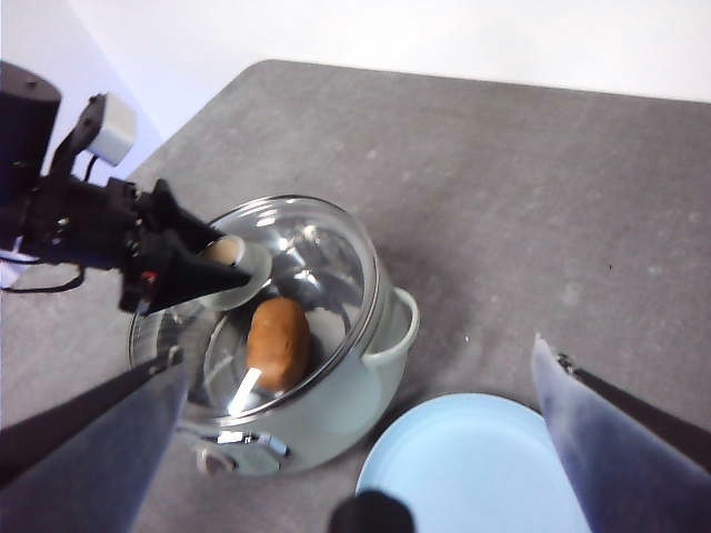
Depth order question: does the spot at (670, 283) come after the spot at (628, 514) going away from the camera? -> yes
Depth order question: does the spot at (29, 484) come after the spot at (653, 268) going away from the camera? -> no
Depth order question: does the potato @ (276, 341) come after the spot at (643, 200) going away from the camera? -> no
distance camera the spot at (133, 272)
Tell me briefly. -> The depth of the spot at (133, 272) is 36.9cm.
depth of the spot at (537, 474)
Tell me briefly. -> From the viewpoint of this photo, the spot at (537, 474) is 42.4cm away.
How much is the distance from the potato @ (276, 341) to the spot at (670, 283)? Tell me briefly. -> The spot at (670, 283) lies at a distance from the potato @ (276, 341) of about 39.2cm.
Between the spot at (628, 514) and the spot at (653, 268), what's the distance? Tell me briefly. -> The estimated distance from the spot at (653, 268) to the spot at (628, 514) is 49.1cm.
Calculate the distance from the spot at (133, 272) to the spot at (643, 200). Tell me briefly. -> The segment joining the spot at (133, 272) and the spot at (643, 200) has a length of 53.2cm.
